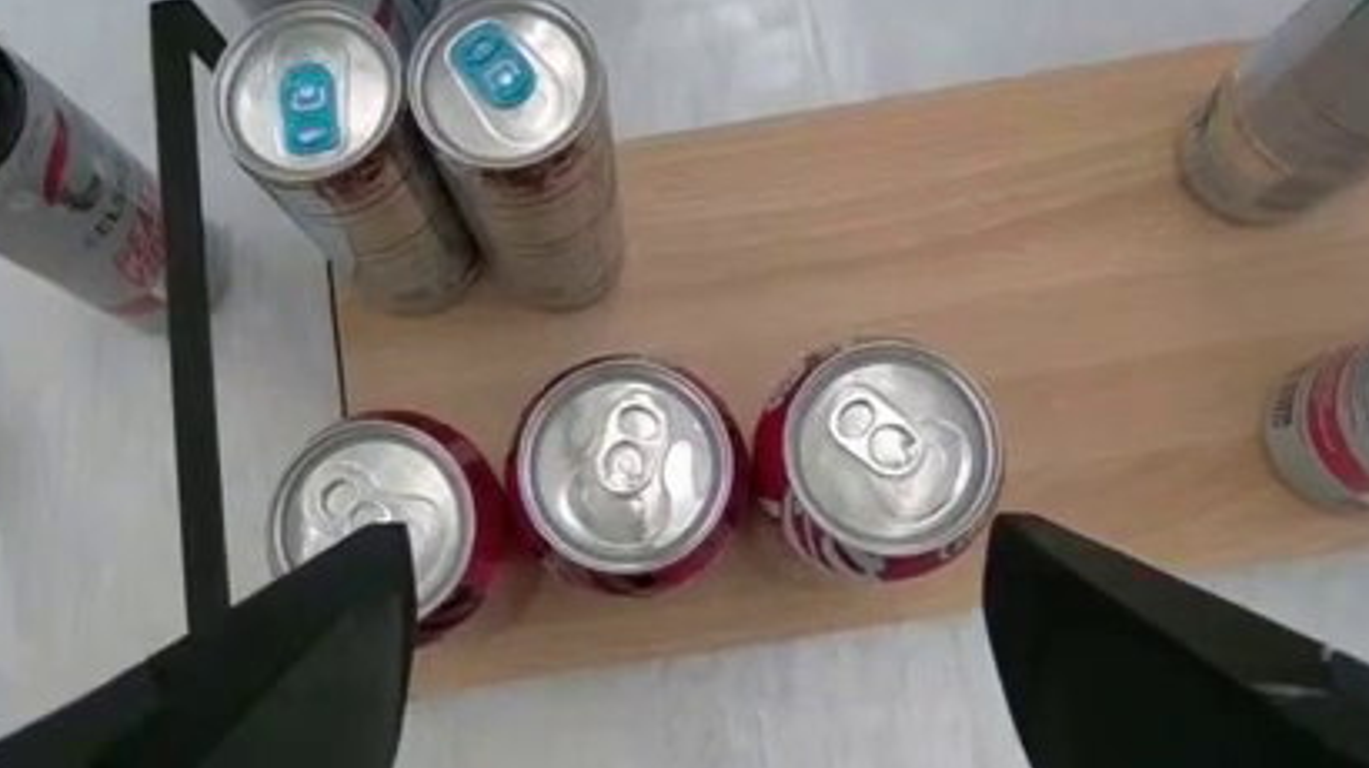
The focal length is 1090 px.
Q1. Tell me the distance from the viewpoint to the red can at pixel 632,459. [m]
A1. 0.275 m

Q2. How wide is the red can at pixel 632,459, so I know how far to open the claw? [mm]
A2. 57 mm

